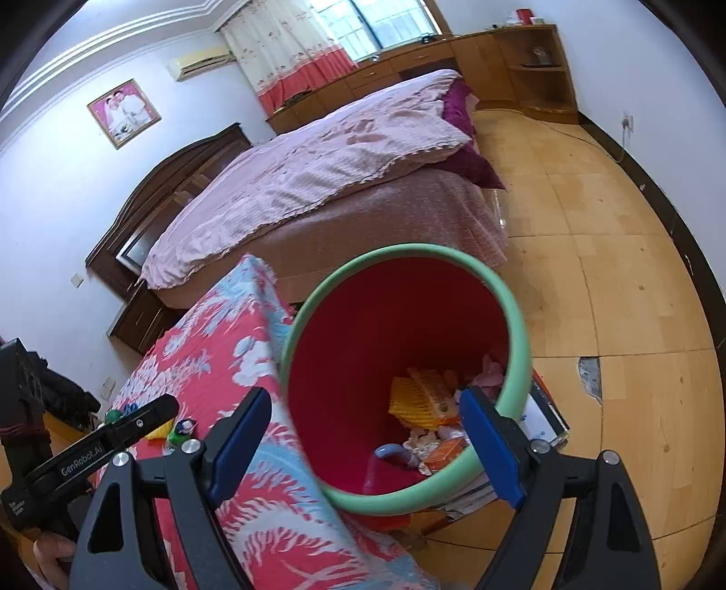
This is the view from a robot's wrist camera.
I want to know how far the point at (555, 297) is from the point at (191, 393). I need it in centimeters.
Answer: Approx. 90.0 centimetres.
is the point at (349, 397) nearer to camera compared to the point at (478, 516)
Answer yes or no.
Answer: Yes.
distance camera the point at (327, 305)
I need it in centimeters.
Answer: Approx. 31.6 centimetres.
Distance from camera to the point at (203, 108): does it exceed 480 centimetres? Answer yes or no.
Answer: No.
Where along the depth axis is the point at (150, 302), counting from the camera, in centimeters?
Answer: Approx. 146.9 centimetres.
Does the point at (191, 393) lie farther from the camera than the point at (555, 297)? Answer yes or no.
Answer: No.
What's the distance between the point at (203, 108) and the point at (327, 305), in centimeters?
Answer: Approx. 314.6 centimetres.
